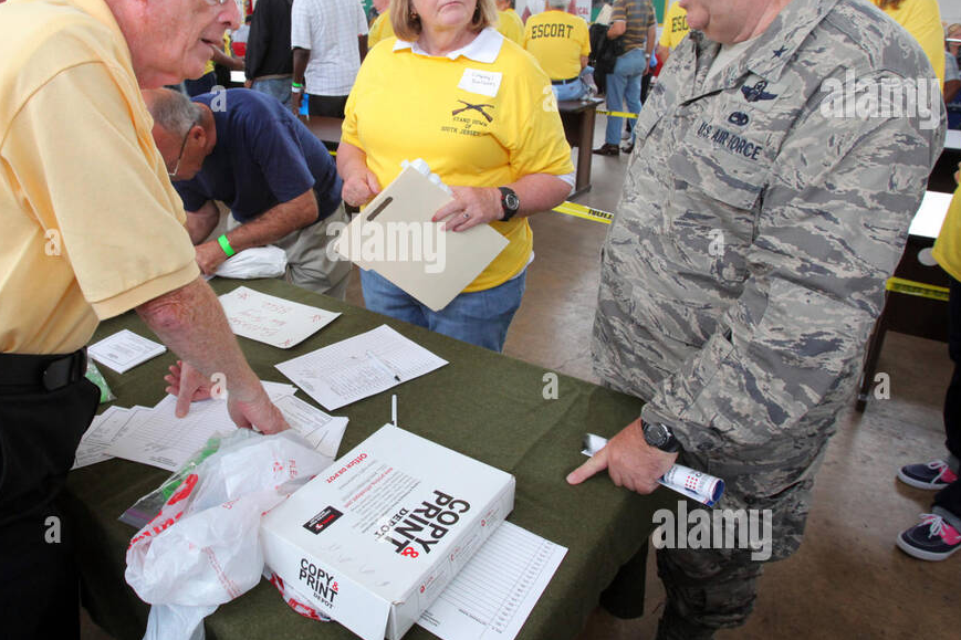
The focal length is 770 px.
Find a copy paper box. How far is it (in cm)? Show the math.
Location: (385, 532)
Edges: (284, 580), (502, 471)
Span in the image = sqrt((502 - 284)**2 + (580 - 471)**2) = 244 px
True span ~ 33.2 cm
Distance = focal length * true span / span in the image = 770 * 33.2 / 244 = 104.8 cm
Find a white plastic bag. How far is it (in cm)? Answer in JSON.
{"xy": [209, 539], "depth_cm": 102.1}
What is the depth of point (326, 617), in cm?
100.9
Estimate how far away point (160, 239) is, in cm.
97.4
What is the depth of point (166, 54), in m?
1.12
